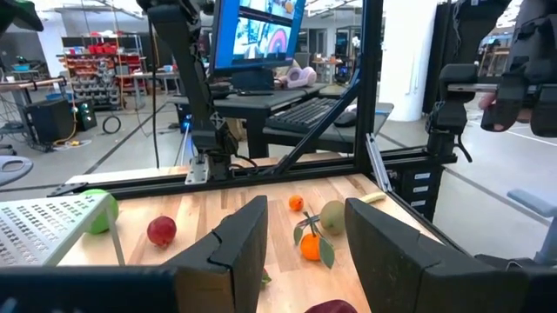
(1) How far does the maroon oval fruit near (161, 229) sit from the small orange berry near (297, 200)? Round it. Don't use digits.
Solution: Ten inches.
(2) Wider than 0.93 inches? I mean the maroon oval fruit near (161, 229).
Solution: Yes.
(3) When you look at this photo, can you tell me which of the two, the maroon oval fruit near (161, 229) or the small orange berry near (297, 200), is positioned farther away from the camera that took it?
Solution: The small orange berry.
